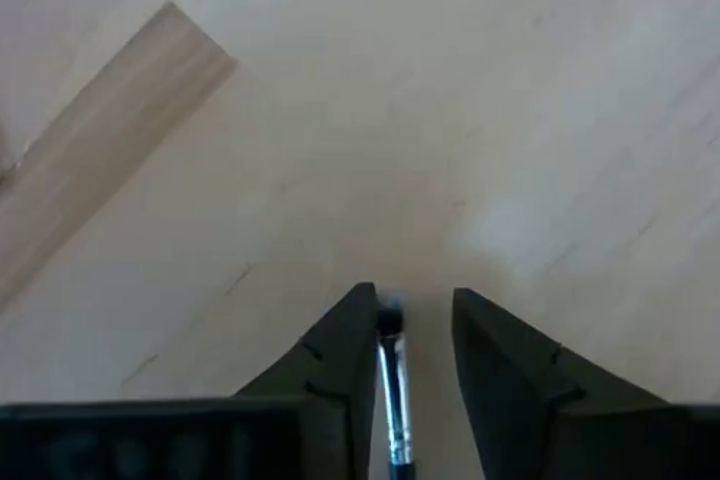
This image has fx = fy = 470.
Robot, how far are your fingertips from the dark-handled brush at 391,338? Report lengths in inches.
0.5 inches
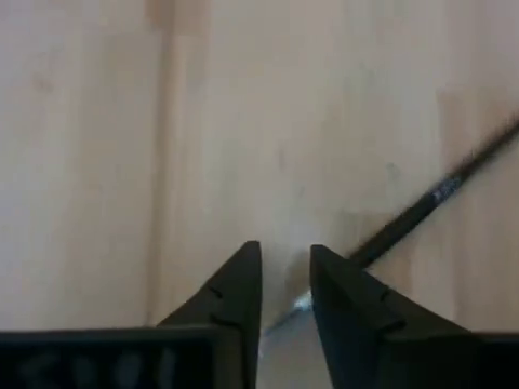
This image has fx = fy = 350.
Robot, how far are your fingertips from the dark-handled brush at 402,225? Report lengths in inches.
1.7 inches
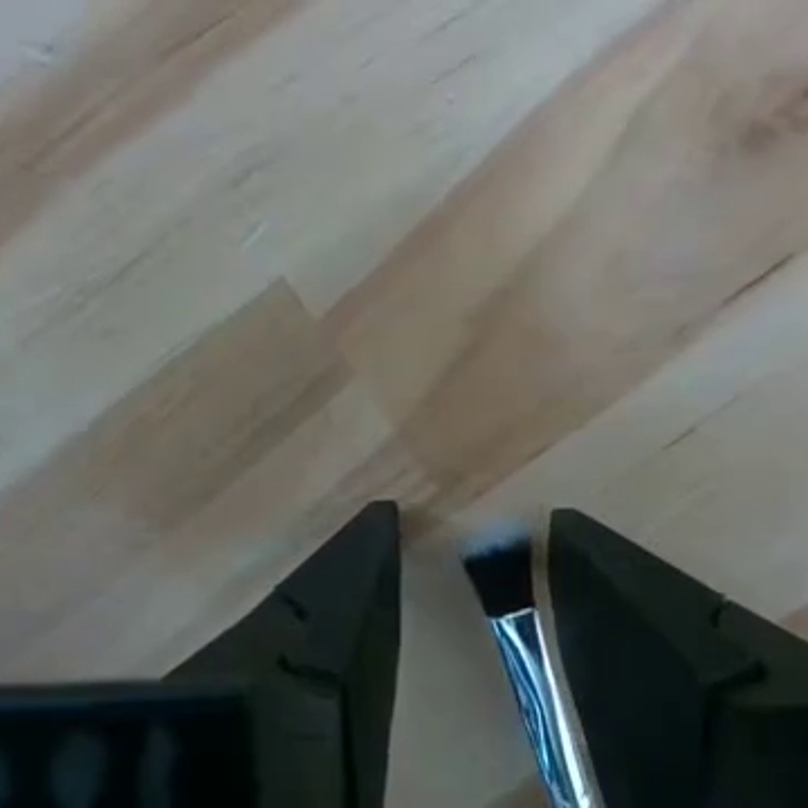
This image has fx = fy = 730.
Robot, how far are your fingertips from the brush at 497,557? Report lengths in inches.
0.3 inches
